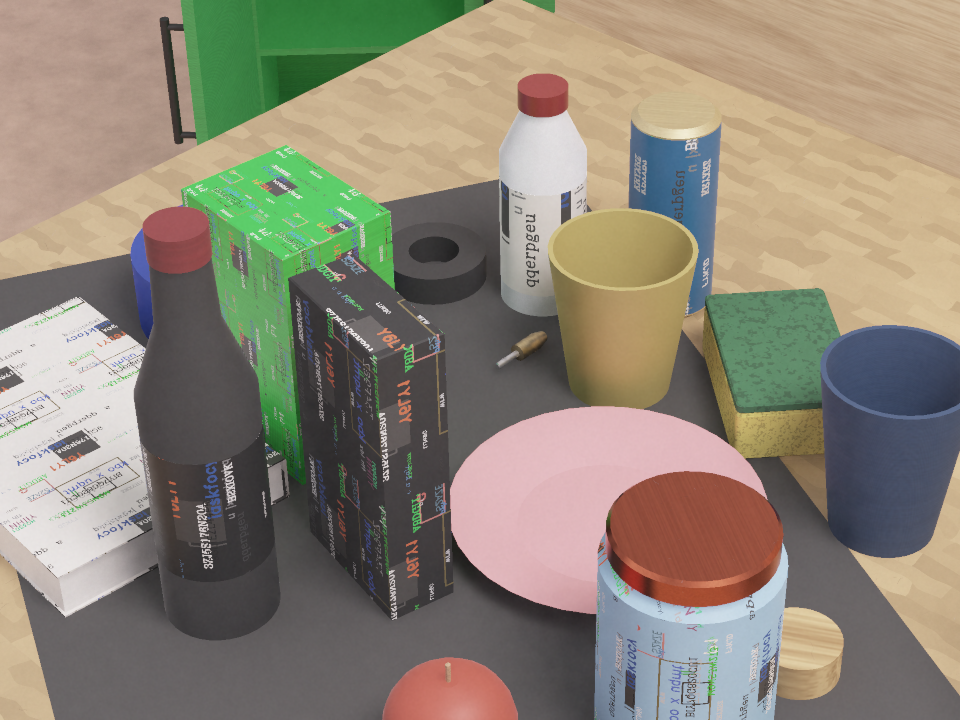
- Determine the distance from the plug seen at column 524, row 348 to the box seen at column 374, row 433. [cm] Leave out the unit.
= 25.6
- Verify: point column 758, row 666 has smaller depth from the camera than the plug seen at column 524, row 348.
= yes
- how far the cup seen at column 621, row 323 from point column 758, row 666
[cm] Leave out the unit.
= 27.4
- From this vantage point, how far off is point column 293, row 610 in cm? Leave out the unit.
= 105.9
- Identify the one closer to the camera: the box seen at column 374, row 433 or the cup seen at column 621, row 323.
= box
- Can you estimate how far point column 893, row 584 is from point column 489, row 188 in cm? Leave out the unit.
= 44.9
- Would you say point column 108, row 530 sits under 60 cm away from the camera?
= no
